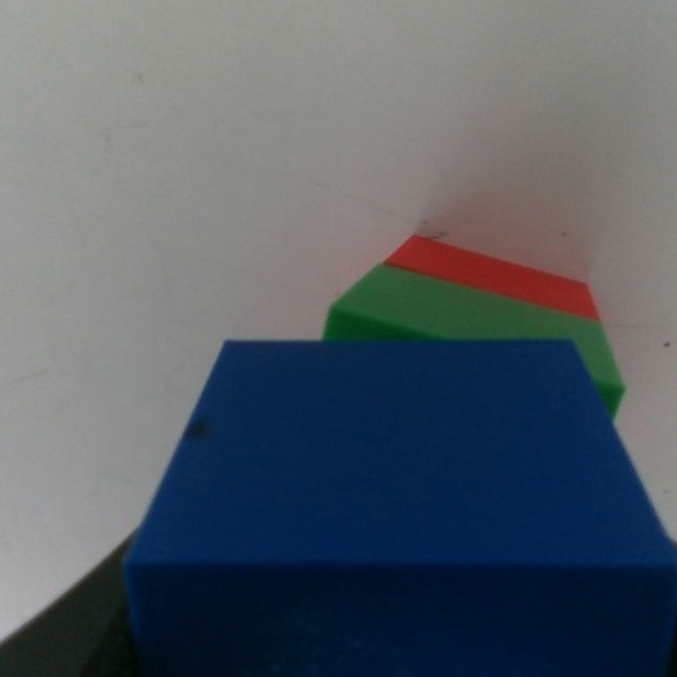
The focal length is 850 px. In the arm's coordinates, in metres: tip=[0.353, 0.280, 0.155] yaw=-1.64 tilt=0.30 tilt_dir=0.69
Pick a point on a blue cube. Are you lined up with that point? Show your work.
Blue cube: pixel (405, 527)
Going straight down, the gripper lands at: (387, 572)
Gap right in the picture ≈ 0.005 m
Gap up in the picture ≈ 0.013 m
Picture right, in the arm's axes = (cos(yaw), sin(yaw)) = (cos(-1.64), sin(-1.64)) = (-0.069, -0.998)
Picture up, in the arm's axes = (-sin(yaw), cos(yaw)) = (0.998, -0.069)
Move = gap right × picture right + gap up × picture up = 0.005 × (-0.069, -0.998) + 0.013 × (0.998, -0.069) = (0.013, -0.006) m
New position = tip + move = (0.353, 0.280) + (0.013, -0.006) = (0.366, 0.274) m
Distance to move = √(0.013² + (-0.006)²) = 0.014 m
Lined up (within 0.02 m)? 0.014 < 0.02, so yes
